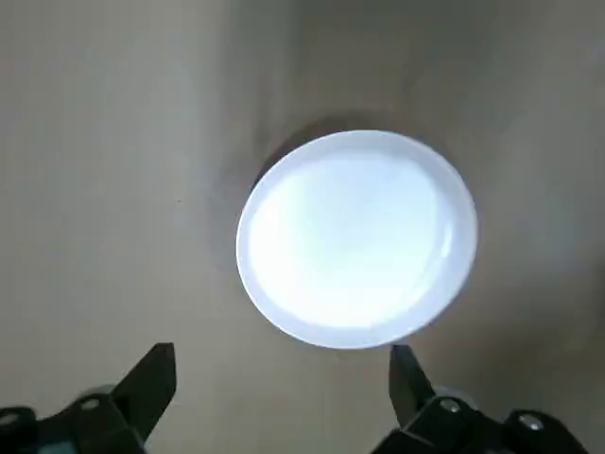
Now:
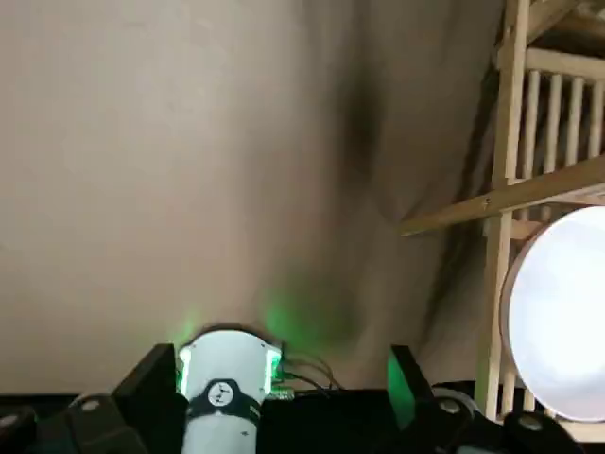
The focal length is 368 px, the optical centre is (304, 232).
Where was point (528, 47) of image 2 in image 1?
out of view
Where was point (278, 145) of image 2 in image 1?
[536, 328]
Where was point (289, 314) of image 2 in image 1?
out of view
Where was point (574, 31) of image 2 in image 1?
out of view
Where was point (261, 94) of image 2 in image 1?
[540, 273]
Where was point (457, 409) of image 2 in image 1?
on the gripper
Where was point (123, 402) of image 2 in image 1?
on the gripper
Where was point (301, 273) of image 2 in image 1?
out of view
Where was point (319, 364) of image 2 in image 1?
out of view
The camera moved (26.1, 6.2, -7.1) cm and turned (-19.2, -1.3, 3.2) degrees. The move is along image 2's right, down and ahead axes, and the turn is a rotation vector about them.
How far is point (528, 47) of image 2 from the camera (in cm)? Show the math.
In image 1: out of view, so can't triangulate
Depth by eye ≈ 33.7 cm
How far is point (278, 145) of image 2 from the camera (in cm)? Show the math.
In image 1: (536, 328)
Lens distortion: small
Without the rotation = (536, 328) rotated by (19.2, 1.3, -3.2) degrees = (544, 190)
Shift in x = 544 - 278 = 266 px
Pixels from centre = 544 - 304 = 240 px
Depth = (focal length * move right - pixels from centre * move ahead) / shift = (368 * 26.1 - 240 * (-7.1)) / 266 = (9604.8 - (-1704)) / 266 = 11308.8 / 266 = 42.5 cm
